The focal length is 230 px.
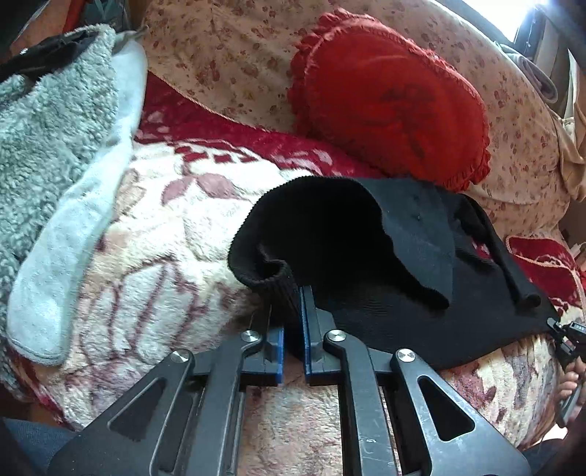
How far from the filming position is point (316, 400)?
100mm

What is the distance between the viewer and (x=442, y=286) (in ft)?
0.471

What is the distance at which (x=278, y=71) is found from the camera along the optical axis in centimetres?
35.8

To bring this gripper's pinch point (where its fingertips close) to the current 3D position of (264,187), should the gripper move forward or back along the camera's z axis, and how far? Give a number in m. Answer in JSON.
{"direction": "forward", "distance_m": 0.066}

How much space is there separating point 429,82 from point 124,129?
1.451ft

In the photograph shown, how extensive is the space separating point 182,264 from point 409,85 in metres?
0.382

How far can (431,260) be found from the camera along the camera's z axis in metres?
0.158

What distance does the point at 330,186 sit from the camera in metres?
0.121

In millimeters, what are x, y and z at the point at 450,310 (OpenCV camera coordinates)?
(131, 58, 144)

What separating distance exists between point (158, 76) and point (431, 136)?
19.86 inches

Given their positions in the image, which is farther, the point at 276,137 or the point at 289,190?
the point at 276,137

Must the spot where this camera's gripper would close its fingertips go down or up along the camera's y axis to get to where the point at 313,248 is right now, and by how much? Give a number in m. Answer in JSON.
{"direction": "up", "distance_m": 0.030}

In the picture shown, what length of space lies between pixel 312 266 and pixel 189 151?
0.198 metres

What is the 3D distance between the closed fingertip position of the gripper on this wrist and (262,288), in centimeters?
4.6

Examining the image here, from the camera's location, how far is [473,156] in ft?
0.988

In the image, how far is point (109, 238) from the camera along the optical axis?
12.2 centimetres

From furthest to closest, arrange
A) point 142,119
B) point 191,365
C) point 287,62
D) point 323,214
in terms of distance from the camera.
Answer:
point 287,62
point 142,119
point 323,214
point 191,365

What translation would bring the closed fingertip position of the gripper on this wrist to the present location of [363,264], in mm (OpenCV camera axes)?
(50, -19, 15)

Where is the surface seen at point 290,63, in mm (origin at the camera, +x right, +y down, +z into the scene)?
(2, -325, 322)

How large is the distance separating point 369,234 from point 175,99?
0.359m

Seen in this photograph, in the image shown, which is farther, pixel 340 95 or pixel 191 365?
pixel 340 95

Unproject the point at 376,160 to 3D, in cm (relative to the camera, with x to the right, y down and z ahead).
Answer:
(13.9, -12.8, 32.8)

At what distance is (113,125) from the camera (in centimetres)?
17.9

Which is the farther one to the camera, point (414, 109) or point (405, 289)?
point (414, 109)

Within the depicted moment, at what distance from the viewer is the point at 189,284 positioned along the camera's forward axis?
0.405 ft

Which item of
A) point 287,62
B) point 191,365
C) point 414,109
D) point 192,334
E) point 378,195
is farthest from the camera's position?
point 287,62

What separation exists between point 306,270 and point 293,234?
2.3 centimetres
